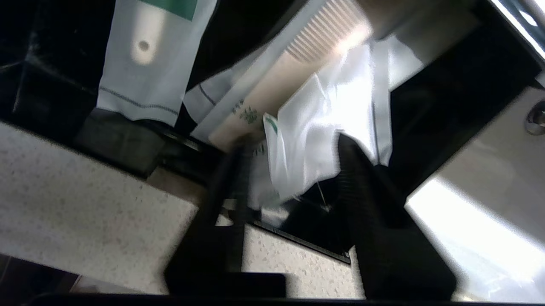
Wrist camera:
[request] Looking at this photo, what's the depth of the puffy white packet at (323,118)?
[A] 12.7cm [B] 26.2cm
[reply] A
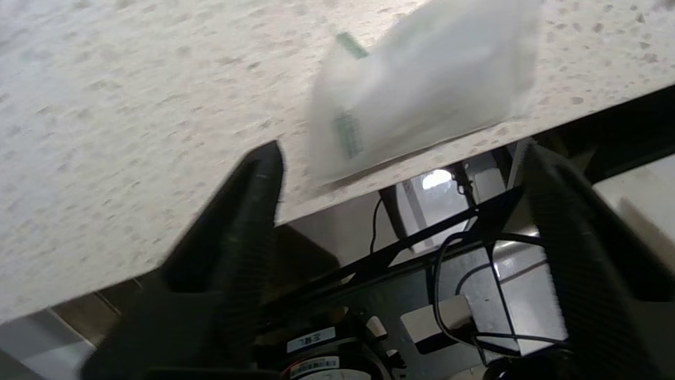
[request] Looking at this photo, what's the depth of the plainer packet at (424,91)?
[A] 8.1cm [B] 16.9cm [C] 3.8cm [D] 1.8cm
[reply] B
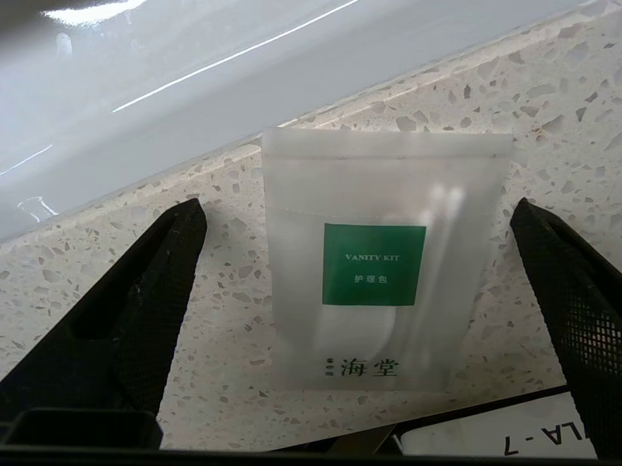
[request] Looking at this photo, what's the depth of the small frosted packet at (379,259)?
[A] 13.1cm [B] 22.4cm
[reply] A
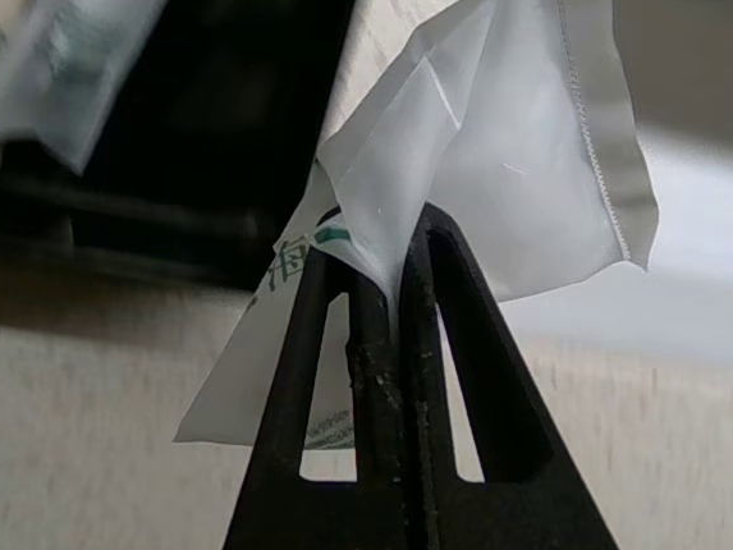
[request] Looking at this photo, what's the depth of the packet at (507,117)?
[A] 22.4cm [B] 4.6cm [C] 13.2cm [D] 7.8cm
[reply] C
